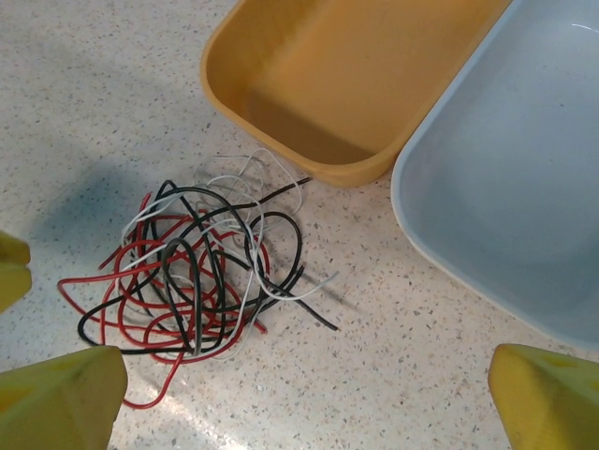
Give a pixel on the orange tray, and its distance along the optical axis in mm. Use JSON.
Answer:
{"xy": [374, 56], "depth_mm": 309}

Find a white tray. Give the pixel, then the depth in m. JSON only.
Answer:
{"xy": [523, 170], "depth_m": 0.266}

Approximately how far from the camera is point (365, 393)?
0.253m

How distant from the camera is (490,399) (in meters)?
0.238

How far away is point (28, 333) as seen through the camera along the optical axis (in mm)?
309

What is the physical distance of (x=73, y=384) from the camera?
0.248ft

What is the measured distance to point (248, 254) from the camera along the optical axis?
28.6 centimetres

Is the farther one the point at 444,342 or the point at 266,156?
the point at 266,156

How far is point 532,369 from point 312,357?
0.661 ft

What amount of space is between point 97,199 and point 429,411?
31.9 centimetres

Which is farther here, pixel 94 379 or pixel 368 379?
pixel 368 379

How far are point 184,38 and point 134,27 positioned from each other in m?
0.062

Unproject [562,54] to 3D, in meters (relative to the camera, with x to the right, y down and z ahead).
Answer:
(0.201, -0.134, 0.279)

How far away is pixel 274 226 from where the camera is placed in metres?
0.293

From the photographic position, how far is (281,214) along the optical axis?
0.957ft

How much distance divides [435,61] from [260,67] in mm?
145

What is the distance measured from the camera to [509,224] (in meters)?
0.259

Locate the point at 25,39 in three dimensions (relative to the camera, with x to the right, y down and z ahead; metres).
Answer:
(-0.297, -0.204, 0.392)
